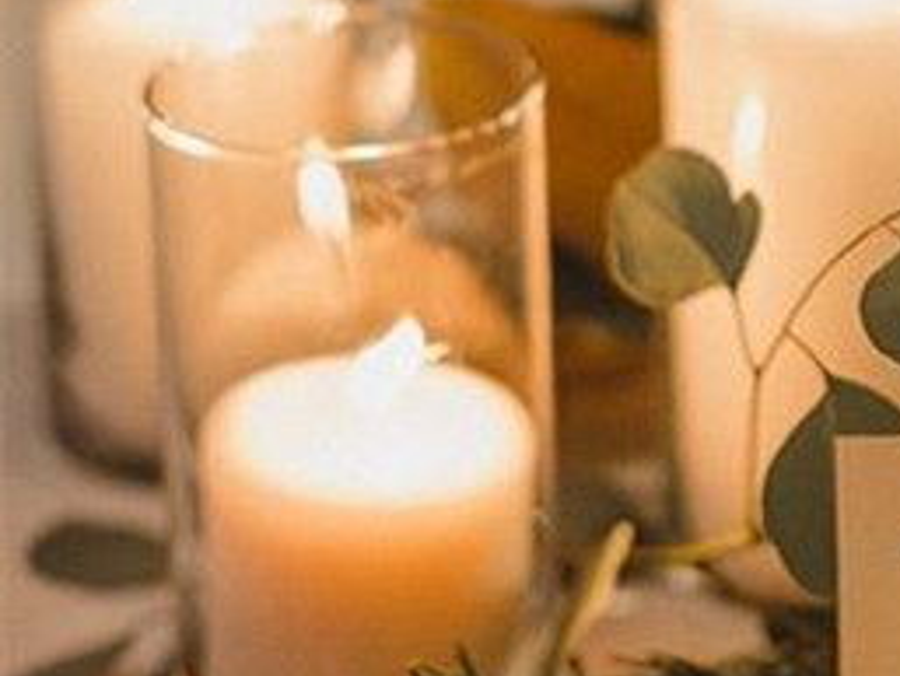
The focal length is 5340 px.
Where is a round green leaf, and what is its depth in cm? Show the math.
Position in the image: (817, 478)
Edge pixels: (789, 572), (852, 383)
Apparent span = sqrt((852 - 789)**2 + (572 - 383)**2) = 199 px
Actual span ~ 4.2 cm
Distance from the camera = focal length * actual span / apparent span = 5340 * 4.2 / 199 = 112.7 cm
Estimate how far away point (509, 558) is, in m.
1.196
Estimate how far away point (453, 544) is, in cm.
118.3
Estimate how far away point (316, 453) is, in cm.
118.5
